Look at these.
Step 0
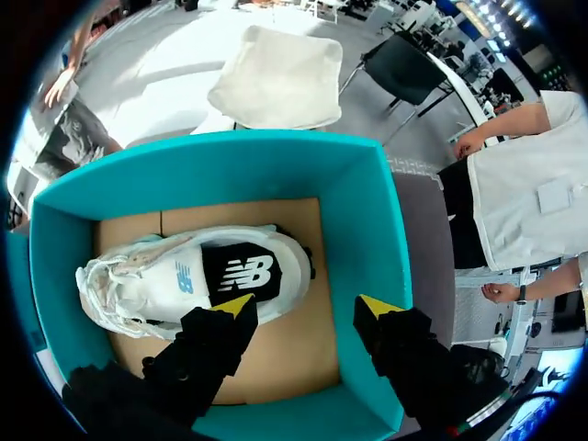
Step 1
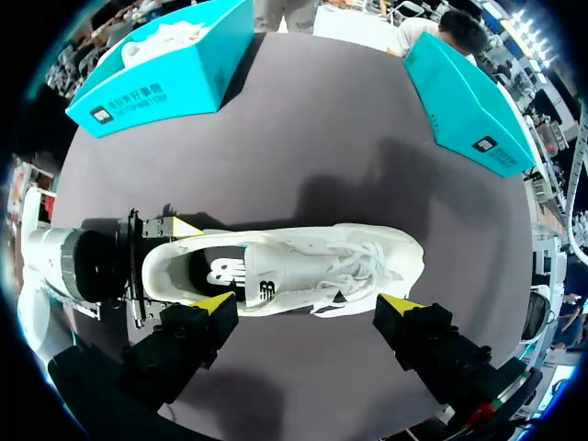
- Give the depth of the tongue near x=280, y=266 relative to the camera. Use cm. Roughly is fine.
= 14
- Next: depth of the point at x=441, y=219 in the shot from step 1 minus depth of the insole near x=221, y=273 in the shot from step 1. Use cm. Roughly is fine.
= 10
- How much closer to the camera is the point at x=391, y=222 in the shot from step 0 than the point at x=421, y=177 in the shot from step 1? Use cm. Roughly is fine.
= 15
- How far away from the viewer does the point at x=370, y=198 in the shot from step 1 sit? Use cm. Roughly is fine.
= 26
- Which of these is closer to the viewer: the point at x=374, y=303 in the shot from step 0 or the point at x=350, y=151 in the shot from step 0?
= point at x=374, y=303 in the shot from step 0
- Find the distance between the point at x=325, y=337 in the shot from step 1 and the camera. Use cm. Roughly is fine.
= 22
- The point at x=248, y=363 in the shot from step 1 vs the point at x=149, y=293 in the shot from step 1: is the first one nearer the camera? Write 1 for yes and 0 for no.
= 0
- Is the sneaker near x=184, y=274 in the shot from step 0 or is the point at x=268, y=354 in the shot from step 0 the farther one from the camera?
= point at x=268, y=354 in the shot from step 0
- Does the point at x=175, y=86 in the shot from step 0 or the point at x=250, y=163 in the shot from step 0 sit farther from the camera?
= point at x=175, y=86 in the shot from step 0
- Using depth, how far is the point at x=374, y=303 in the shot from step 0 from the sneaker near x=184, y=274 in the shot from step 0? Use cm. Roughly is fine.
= 13
